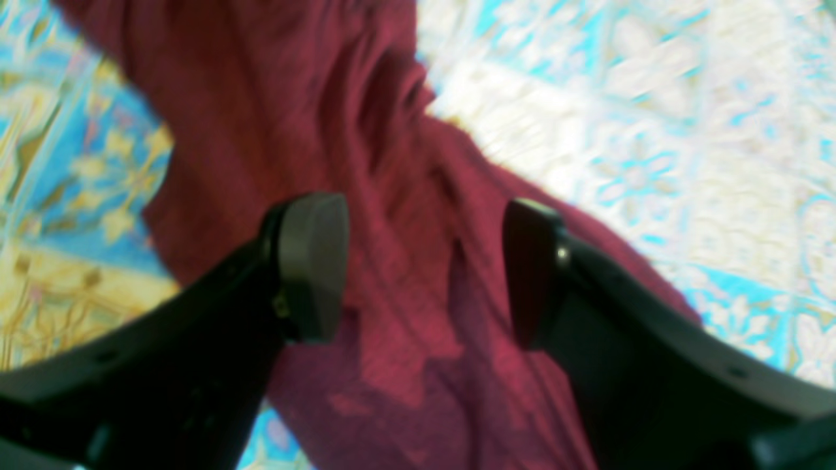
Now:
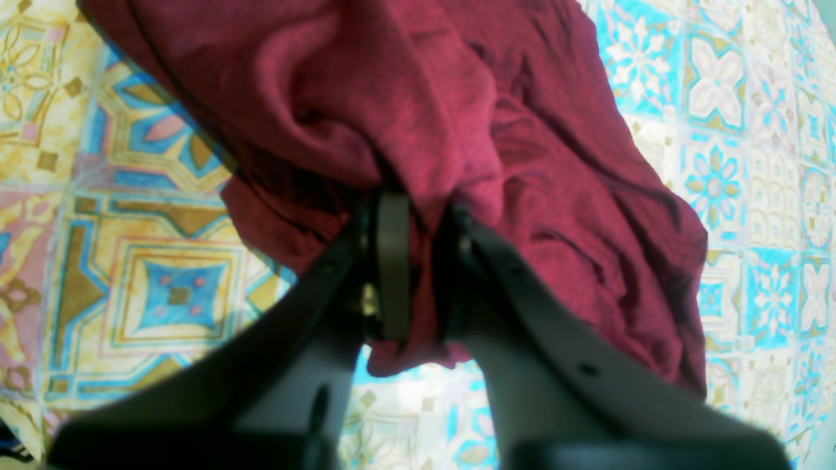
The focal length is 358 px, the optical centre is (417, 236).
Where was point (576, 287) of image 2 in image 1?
out of view
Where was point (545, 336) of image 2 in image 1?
on the gripper
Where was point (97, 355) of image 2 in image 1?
out of view
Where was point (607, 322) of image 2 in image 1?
out of view
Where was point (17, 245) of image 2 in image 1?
out of view
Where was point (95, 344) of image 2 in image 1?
out of view
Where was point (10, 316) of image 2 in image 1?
out of view
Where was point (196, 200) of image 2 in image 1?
out of view
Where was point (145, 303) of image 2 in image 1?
out of view
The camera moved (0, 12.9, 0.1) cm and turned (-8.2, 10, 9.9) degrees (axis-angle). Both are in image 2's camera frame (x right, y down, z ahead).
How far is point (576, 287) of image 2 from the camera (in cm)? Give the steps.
In image 1: out of view, so can't triangulate
Depth by eye: about 19.8 cm
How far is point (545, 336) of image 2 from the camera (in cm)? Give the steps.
In image 1: it moves with the camera, so can't triangulate
Depth by eye: about 6.3 cm
